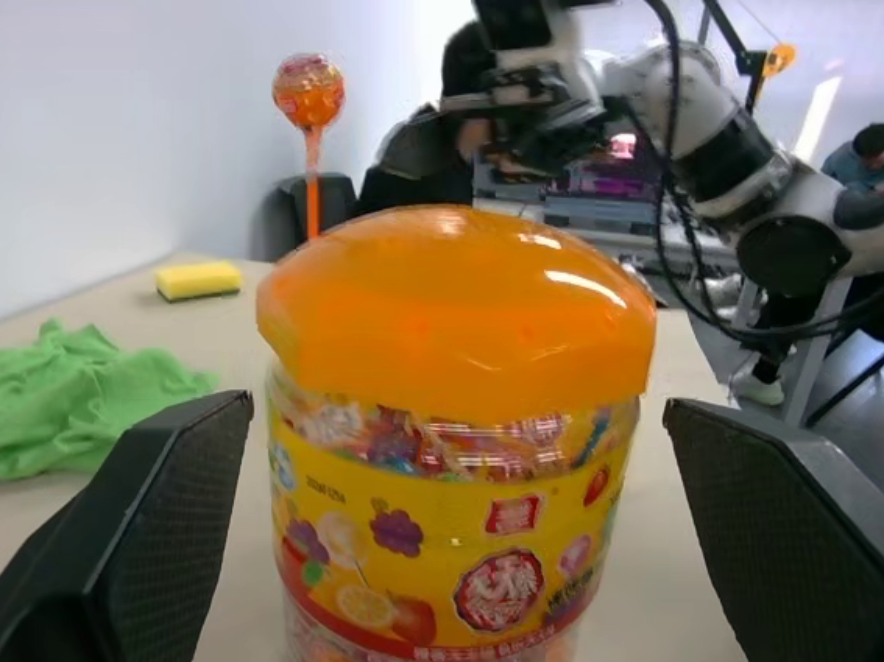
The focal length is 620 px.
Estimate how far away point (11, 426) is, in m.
0.415
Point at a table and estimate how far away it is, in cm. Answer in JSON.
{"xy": [702, 514], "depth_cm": 9.1}
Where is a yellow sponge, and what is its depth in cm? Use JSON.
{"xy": [198, 279], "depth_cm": 77.5}
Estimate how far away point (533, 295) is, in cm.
16.9
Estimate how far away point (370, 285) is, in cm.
17.7
